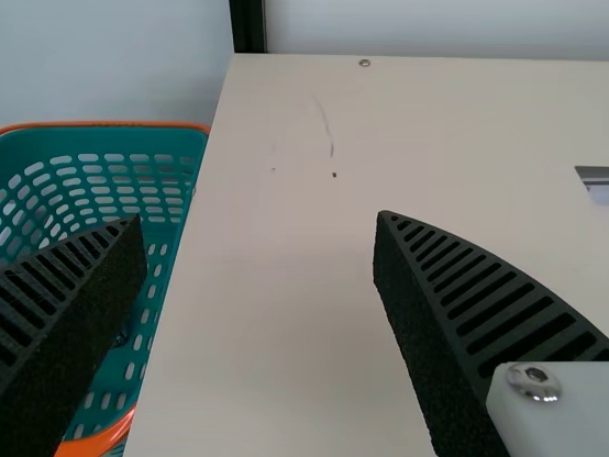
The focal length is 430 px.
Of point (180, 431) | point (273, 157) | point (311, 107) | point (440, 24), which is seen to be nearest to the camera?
point (180, 431)

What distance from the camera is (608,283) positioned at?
336 millimetres

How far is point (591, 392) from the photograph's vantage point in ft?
0.220

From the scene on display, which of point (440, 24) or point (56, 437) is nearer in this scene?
point (56, 437)

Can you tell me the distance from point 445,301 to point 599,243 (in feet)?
1.117

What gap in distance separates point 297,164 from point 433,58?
26.3 centimetres

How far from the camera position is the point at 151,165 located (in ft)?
1.863

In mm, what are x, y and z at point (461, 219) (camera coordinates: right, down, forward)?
(135, -8, 375)

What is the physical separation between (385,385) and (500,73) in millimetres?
420

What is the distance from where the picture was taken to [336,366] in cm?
29.1

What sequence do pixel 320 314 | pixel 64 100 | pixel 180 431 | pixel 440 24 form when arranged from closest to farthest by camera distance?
pixel 180 431 → pixel 320 314 → pixel 440 24 → pixel 64 100

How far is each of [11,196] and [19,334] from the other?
1.679ft

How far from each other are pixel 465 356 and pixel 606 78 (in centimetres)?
58.5

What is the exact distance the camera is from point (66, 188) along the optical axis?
577mm

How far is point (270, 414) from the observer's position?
0.885 feet

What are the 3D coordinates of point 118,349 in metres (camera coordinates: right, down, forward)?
(-0.233, 0.152, 0.527)

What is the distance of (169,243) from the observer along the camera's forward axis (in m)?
0.645

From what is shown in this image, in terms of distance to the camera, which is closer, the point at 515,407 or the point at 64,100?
the point at 515,407

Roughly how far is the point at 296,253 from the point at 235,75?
0.897 ft

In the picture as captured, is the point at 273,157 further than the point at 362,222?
Yes

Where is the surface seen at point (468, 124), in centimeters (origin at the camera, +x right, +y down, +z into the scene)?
(17.4, -11.0, 45.8)

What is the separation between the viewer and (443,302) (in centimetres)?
9.5

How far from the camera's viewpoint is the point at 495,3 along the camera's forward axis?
53.9cm
